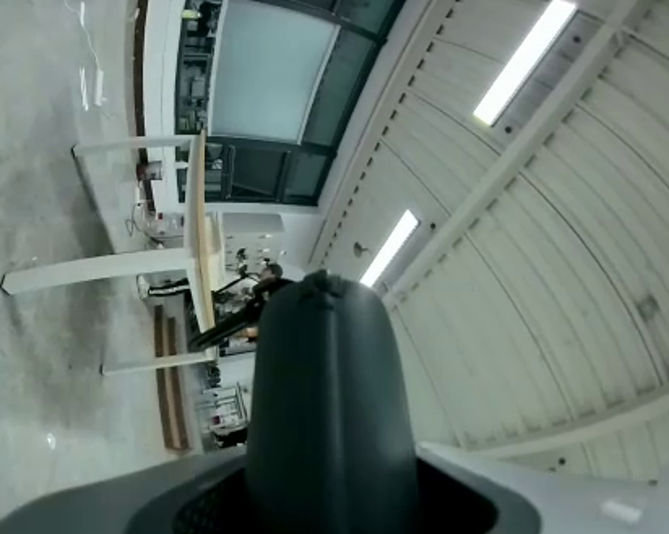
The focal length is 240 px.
Query: Depth reading at the case at x=330, y=461, in millimeters?
Result: 56
Query: So how far is the case at x=330, y=461 from the point at x=353, y=375, in millimeters?
Result: 29
Query: Please report the distance between the lens and the point at x=353, y=375. Answer in millimeters.
Result: 75
Query: The point at x=364, y=362 or the point at x=306, y=465: which one is farther away from the camera?
Result: point at x=364, y=362
Query: How much distance separates the camera from the point at x=437, y=471, in millimeters?
Result: 61
Query: Looking at this photo, what's the depth of the point at x=353, y=507, in millimeters?
Result: 48
